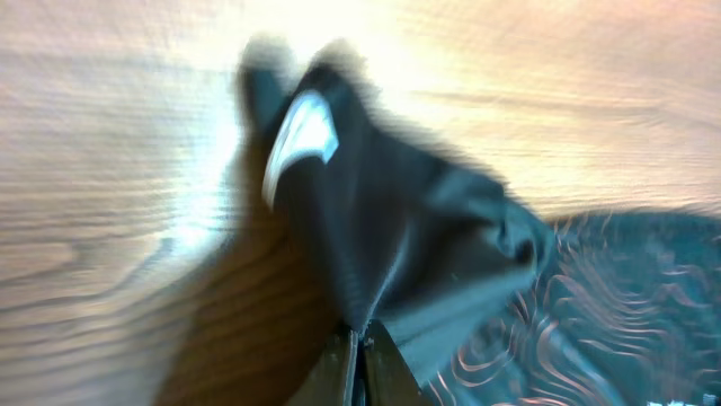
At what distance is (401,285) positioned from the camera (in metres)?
0.232

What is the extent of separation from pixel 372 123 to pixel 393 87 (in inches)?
1.21

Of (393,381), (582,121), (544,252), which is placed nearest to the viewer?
(393,381)

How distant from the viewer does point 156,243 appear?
0.180 meters

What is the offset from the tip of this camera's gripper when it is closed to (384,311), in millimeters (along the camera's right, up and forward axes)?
(15, -32, 128)

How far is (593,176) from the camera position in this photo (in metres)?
0.323

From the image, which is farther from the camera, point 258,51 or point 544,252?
point 544,252

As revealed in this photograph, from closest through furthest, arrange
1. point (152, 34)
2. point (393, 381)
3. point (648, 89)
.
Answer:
1. point (393, 381)
2. point (152, 34)
3. point (648, 89)

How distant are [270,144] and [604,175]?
0.299m

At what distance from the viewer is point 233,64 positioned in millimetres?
200

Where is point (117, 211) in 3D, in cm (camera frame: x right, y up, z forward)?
(-11.7, -0.3, 17.4)

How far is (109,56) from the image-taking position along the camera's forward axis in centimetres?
17.6

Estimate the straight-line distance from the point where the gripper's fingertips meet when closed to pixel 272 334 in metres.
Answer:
0.121

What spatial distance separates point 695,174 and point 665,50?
13.8 centimetres

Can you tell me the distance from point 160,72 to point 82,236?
3.45 inches

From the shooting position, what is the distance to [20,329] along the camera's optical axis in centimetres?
15.6

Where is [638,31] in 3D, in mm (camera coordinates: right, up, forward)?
(280, 175, 366)

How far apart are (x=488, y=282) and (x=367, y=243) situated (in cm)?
9.6

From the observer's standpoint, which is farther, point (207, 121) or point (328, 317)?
point (328, 317)

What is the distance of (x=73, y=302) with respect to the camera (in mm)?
164

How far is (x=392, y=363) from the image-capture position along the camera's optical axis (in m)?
0.067

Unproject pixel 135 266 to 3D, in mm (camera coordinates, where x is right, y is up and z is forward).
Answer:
(-109, -30, 175)

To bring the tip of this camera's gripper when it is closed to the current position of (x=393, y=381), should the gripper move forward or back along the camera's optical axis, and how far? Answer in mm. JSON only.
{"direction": "back", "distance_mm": 34}

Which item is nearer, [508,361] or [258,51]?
[258,51]

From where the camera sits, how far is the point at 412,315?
22.9 cm

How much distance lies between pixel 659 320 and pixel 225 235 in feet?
1.322

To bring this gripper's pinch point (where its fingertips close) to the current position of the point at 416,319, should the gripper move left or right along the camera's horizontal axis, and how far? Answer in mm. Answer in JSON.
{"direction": "right", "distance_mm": 35}
